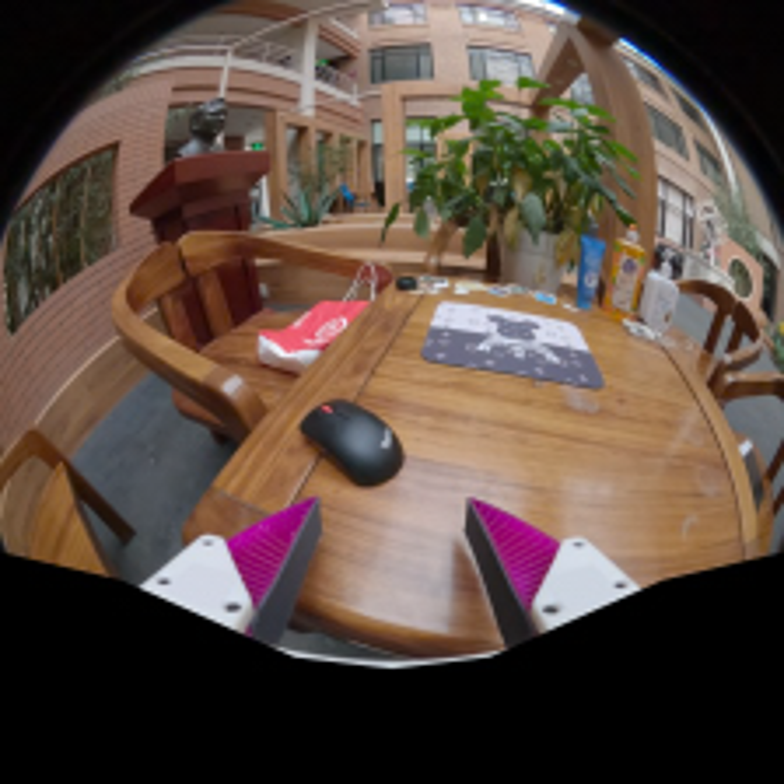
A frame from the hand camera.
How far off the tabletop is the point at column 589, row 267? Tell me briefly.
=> Its height is 3.5 inches.
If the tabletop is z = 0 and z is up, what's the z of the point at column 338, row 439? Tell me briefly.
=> Its height is 0.9 inches.
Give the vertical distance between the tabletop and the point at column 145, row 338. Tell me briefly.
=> Its height is 1.3 inches.
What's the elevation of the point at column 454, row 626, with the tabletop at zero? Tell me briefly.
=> Its height is 0.0 inches.
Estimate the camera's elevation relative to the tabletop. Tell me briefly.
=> It's 8.2 inches up.
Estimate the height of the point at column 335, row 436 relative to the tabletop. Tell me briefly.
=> It's 0.9 inches up.
